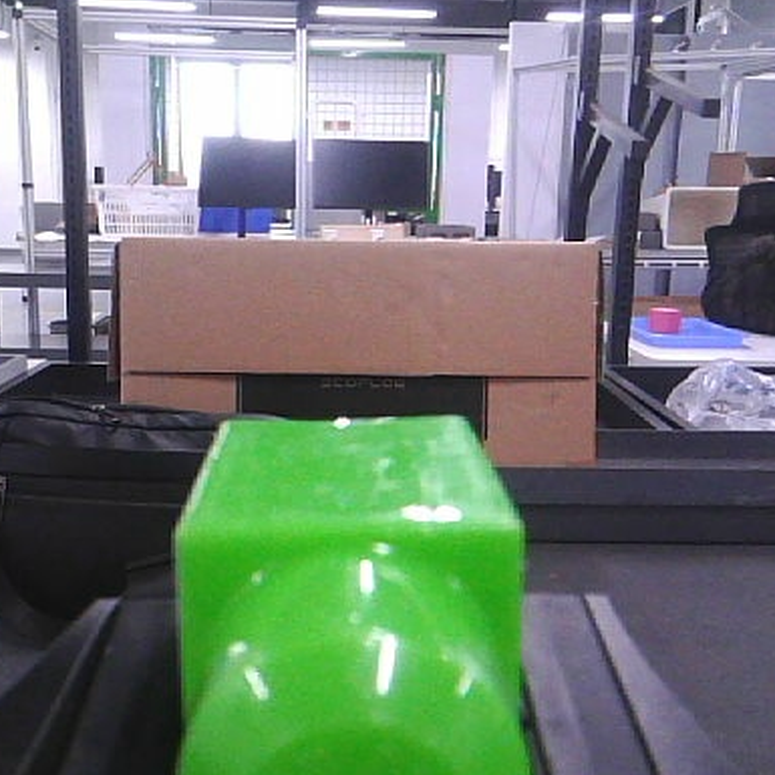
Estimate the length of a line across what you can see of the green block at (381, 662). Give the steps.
True span ≈ 2.9 cm
Edge pixels: (182, 662), (522, 662)
Apparent span = 522 - 182 = 340 px
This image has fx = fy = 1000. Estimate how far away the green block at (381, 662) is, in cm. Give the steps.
Distance from the camera = focal length * true span / apparent span = 1000 * 2.9 / 340 = 8.5 cm
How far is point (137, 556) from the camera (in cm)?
76.3
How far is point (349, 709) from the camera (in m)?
0.075
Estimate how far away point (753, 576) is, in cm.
87.8
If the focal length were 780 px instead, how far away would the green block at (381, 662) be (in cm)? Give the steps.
Distance from the camera = focal length * true span / apparent span = 780 * 2.9 / 340 = 6.7 cm
